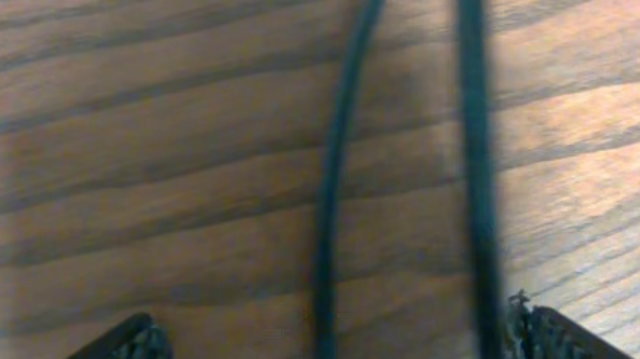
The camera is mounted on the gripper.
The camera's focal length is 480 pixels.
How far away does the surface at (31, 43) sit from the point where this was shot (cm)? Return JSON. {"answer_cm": 10}
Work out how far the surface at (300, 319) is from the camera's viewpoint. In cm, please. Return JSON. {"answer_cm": 10}
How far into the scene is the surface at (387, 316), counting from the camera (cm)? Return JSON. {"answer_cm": 10}
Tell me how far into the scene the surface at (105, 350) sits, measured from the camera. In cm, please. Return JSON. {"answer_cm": 8}
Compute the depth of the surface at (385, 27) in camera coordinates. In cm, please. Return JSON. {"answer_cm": 11}
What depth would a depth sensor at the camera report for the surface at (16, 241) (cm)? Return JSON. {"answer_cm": 10}
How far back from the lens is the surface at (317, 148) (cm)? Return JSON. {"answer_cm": 10}
